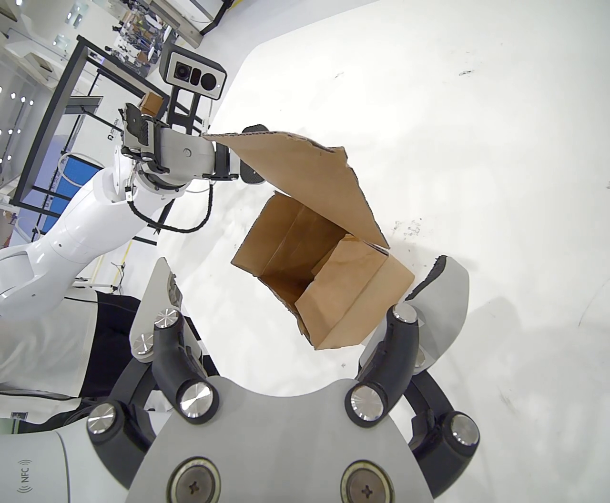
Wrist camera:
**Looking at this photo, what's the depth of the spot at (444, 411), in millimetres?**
71

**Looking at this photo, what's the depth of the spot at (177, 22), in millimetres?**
3052

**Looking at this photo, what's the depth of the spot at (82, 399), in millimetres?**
608

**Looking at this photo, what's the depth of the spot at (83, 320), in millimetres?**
670

